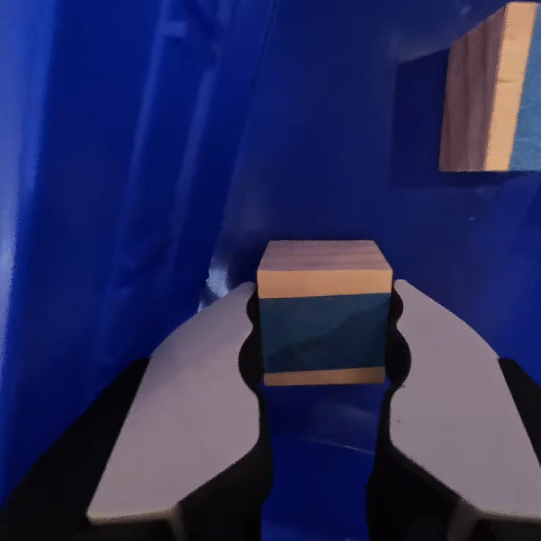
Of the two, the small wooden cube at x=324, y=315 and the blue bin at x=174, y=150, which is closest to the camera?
blue bin
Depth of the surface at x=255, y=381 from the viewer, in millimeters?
104
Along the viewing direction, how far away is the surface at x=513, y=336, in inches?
6.2
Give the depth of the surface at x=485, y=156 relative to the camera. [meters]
0.105
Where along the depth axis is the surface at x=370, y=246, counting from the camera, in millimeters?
134
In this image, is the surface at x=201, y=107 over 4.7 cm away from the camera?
Yes
